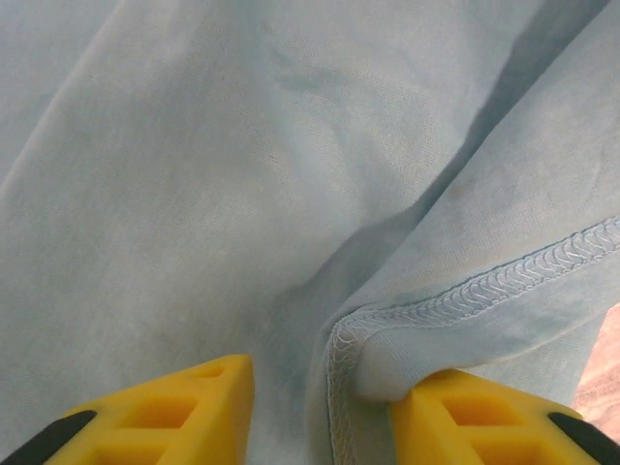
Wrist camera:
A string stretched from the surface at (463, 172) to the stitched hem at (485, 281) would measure 1.0 inches.
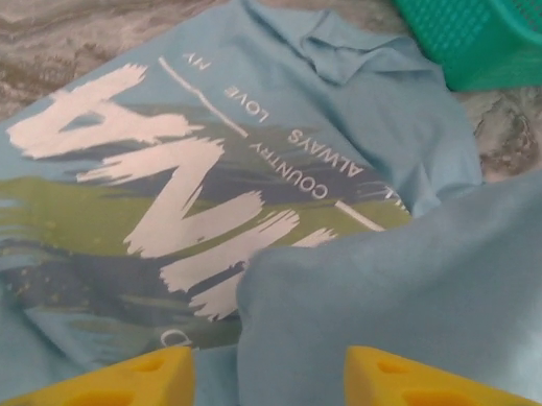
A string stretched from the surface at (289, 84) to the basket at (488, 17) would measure 7.6 inches.
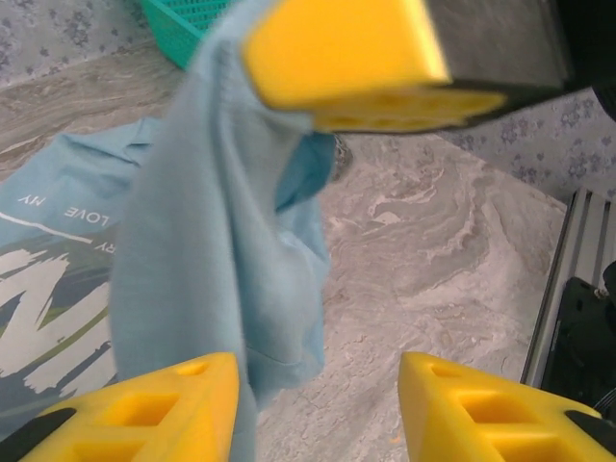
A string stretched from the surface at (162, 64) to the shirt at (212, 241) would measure 23.7 inches.
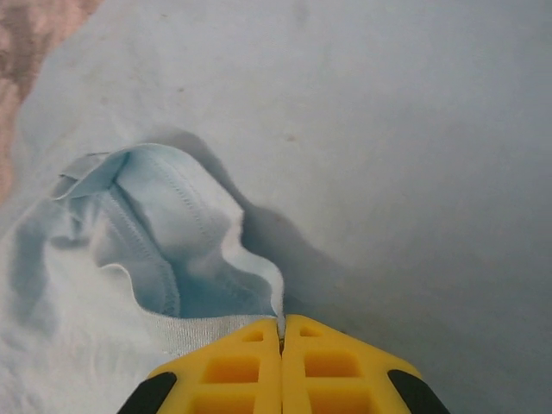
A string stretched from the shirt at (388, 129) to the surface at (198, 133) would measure 3.3 inches.
